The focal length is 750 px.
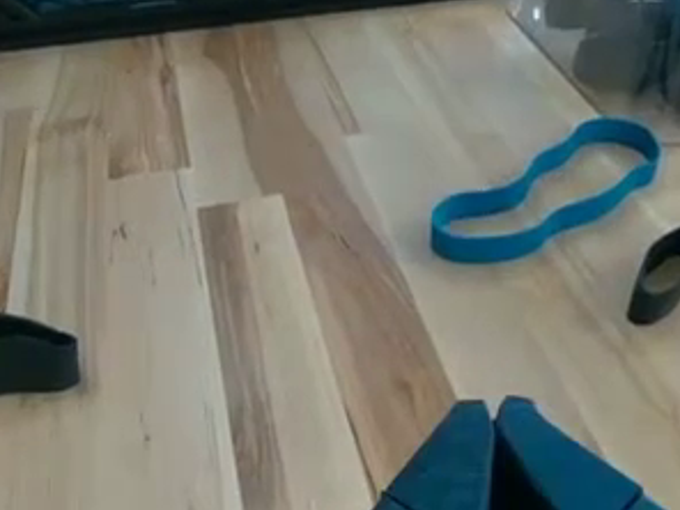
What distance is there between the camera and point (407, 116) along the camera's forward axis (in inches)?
18.07

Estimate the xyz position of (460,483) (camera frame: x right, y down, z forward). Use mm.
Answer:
(12, 23, 74)

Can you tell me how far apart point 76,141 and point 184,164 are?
0.231 feet

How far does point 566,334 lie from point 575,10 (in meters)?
0.24

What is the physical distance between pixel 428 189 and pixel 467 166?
0.03 m

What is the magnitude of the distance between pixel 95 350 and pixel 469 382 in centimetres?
15.7

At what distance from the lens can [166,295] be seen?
347 mm

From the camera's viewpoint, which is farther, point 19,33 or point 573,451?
point 19,33

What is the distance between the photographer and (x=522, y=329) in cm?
31.5

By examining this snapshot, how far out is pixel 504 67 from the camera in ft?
1.64

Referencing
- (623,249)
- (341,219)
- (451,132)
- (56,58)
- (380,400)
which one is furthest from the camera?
(56,58)

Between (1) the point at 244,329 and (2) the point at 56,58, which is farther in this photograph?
(2) the point at 56,58

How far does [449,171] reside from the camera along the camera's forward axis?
411 mm

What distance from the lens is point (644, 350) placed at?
0.30 m

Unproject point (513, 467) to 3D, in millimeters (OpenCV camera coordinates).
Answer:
(20, 24, 81)

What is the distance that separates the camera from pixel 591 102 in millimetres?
458

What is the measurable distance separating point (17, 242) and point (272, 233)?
0.12m

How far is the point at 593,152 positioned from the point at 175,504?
0.29m

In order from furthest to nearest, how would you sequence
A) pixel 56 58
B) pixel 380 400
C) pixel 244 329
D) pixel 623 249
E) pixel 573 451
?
pixel 56 58 → pixel 623 249 → pixel 244 329 → pixel 380 400 → pixel 573 451

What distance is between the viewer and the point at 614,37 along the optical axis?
0.43 m

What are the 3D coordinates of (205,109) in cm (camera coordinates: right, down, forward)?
(-8.0, -8.8, 47.5)

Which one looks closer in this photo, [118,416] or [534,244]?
[118,416]

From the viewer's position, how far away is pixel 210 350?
0.32 meters
